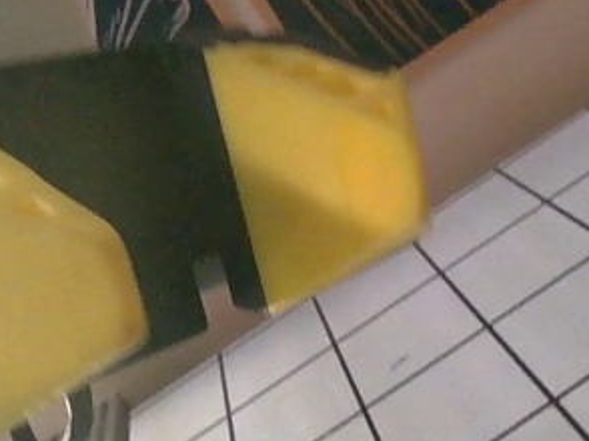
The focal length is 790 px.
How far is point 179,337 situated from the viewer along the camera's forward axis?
7.35 inches

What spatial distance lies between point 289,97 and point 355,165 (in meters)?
0.019

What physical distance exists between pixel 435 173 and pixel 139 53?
602 mm

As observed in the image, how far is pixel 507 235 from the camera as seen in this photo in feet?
1.968

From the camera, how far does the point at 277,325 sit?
2.305 ft

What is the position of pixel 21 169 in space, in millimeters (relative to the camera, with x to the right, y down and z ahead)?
(-37, -7, 114)

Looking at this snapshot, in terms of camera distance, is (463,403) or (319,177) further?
(463,403)

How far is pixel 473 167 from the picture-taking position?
752 millimetres

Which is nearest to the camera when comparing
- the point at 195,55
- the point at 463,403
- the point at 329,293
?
the point at 195,55

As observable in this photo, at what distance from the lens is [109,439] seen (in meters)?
0.699

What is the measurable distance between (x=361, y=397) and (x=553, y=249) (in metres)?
0.171

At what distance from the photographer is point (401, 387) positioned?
1.699ft

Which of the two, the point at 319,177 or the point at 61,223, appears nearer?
the point at 61,223

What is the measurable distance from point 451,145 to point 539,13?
145mm

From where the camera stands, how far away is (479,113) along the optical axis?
2.436 feet

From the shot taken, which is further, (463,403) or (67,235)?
(463,403)

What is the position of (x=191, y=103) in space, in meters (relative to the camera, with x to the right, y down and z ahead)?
(-0.021, -0.024, 0.173)

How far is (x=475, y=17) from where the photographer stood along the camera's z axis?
0.722m

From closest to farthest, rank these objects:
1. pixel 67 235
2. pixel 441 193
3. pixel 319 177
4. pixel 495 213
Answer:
pixel 67 235
pixel 319 177
pixel 495 213
pixel 441 193

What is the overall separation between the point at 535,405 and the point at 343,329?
0.725 feet

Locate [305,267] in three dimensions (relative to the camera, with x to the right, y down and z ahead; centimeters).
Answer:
(0.2, 1.0, 15.8)

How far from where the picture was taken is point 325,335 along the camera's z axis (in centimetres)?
63.5

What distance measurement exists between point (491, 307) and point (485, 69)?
0.942ft
